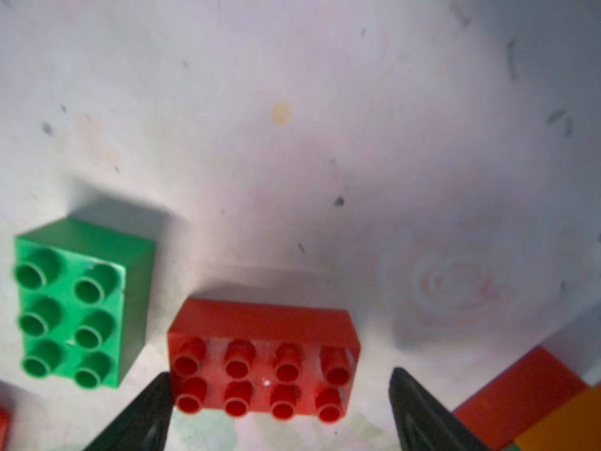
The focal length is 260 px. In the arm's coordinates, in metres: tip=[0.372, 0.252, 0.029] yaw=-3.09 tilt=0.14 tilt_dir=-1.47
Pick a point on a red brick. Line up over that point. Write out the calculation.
Red brick: pixel (263, 366)
Going straight down, the gripper lands at: (276, 380)
Gap right in the picture ≈ -0.004 m
Gap up in the picture ≈ 0.010 m
Picture right, in the arm's axes = (cos(yaw), sin(yaw)) = (cos(-3.09), sin(-3.09)) = (-0.999, -0.052)
Picture up, in the arm's axes = (-sin(yaw), cos(yaw)) = (0.052, -0.999)
Move = gap right × picture right + gap up × picture up = -0.004 × (-0.999, -0.052) + 0.010 × (0.052, -0.999) = (0.005, -0.010) m
New position = tip + move = (0.372, 0.252) + (0.005, -0.010) = (0.377, 0.242) m
Distance to move = √(0.005² + (-0.010)²) = 0.011 m
Lined up already (within 0.02 m)? 0.011 < 0.02, so yes
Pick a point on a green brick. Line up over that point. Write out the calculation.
Green brick: pixel (80, 310)
Going straight down, the gripper lands at: (276, 380)
Gap right in the picture ≈ -0.064 m
Gap up in the picture ≈ 0.030 m
Picture right, in the arm's axes = (cos(yaw), sin(yaw)) = (cos(-3.09), sin(-3.09)) = (-0.999, -0.052)
Picture up, in the arm's axes = (-sin(yaw), cos(yaw)) = (0.052, -0.999)
Move = gap right × picture right + gap up × picture up = -0.064 × (-0.999, -0.052) + 0.030 × (0.052, -0.999) = (0.065, -0.027) m
New position = tip + move = (0.372, 0.252) + (0.065, -0.027) = (0.437, 0.225) m
Distance to move = √(0.065² + (-0.027)²) = 0.070 m
Lined up already (within 0.02 m)? 0.070 ≥ 0.02, so no
